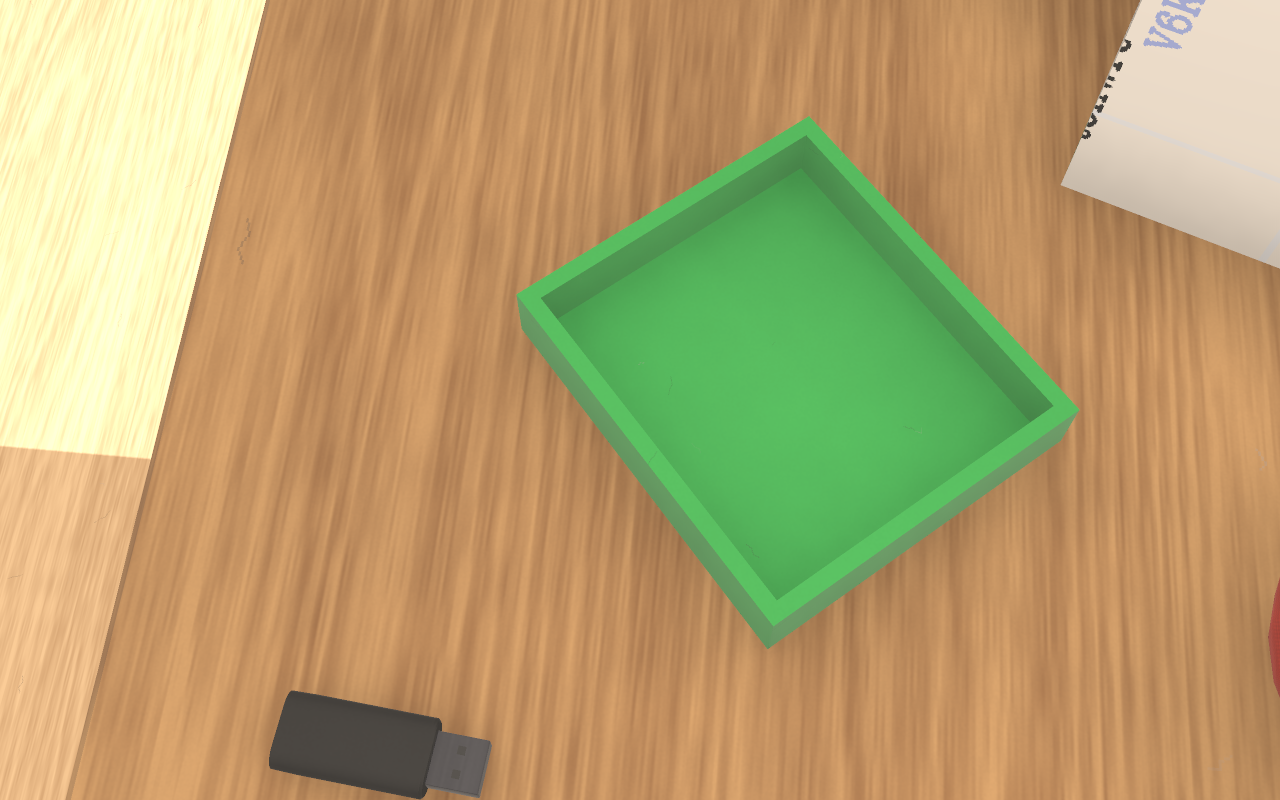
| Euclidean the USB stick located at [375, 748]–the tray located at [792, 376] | 133 mm. |
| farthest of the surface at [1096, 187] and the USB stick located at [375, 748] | The surface at [1096, 187]. |
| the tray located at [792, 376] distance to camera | 379 mm. |
